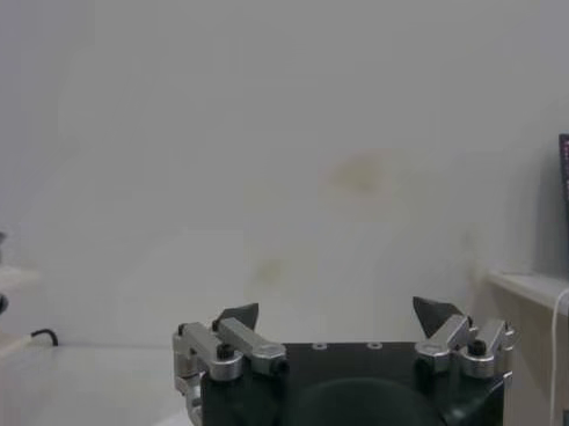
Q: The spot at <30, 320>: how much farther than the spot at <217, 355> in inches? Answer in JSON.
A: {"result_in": 21.3}
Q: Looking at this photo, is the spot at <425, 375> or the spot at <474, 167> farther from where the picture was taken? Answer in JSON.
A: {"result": "spot at <474, 167>"}
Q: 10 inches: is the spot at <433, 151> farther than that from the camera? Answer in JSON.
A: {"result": true}
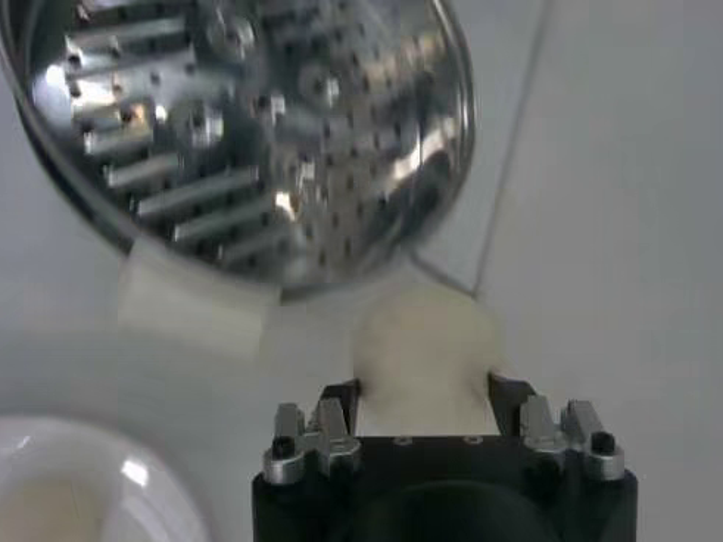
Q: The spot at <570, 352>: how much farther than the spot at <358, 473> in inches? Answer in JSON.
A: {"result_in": 20.4}
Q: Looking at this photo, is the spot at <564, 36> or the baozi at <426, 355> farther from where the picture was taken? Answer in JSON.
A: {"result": "spot at <564, 36>"}
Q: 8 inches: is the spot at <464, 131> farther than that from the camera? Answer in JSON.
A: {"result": true}
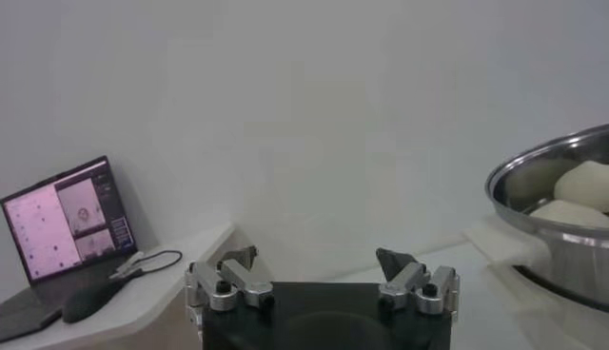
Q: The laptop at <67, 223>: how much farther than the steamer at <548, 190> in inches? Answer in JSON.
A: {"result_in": 14.2}
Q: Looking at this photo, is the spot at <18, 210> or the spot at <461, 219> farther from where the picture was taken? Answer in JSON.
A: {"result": "spot at <18, 210>"}
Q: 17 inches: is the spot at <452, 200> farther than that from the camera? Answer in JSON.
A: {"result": true}
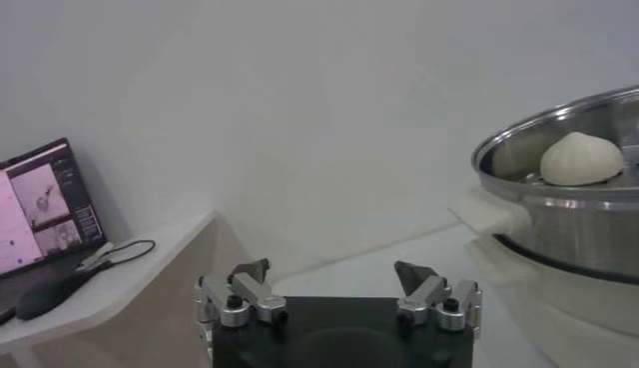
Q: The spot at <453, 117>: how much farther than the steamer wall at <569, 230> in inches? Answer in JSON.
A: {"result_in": 14.8}
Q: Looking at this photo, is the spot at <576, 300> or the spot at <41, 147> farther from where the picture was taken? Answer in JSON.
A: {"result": "spot at <41, 147>"}
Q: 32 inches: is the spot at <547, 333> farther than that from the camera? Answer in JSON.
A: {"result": false}
